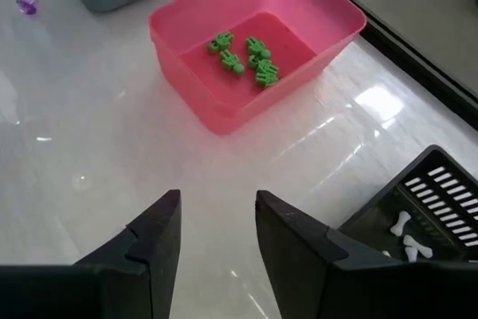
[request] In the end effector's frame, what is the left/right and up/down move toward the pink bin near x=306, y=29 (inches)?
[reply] 4.6 inches right, 3.1 inches up
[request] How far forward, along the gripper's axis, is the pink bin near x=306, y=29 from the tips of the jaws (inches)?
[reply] Approximately 10.6 inches
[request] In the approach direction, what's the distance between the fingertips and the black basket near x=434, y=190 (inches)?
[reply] Approximately 5.3 inches
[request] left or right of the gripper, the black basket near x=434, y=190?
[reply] Right
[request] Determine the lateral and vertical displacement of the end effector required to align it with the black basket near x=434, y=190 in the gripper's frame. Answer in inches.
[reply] 8.0 inches right, 2.5 inches down
